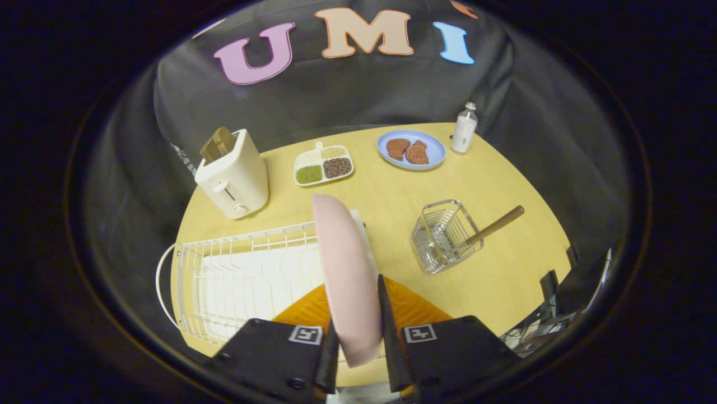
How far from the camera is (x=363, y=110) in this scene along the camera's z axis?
2.218ft

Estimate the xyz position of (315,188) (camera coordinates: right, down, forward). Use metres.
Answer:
(-0.118, -0.059, 0.443)

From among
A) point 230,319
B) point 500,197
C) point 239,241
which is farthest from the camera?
point 500,197

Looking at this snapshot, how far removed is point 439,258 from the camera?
0.796 ft

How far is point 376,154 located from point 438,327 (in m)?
0.53

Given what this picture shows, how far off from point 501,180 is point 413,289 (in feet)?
1.50

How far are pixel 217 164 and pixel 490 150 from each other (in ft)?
2.77

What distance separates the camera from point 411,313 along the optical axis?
0.08 metres

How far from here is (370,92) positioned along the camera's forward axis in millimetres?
601

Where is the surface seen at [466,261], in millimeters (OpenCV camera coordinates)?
(199, 115, 300)

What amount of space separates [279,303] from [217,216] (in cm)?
33.9

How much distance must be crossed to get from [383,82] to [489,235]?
72.3 cm

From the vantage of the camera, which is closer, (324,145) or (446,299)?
(446,299)

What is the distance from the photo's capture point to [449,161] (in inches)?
19.67

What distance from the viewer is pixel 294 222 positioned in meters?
0.38

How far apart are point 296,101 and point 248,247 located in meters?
0.62

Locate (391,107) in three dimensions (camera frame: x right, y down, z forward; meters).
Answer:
(0.125, -0.508, 0.676)

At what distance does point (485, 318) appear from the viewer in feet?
0.72

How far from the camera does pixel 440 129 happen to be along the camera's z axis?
2.130ft

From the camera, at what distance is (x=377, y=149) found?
0.55 m

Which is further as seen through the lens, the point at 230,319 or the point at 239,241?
the point at 239,241

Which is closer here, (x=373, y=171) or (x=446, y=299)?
(x=446, y=299)

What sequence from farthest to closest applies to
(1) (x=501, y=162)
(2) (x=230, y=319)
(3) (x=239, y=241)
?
(1) (x=501, y=162) → (3) (x=239, y=241) → (2) (x=230, y=319)
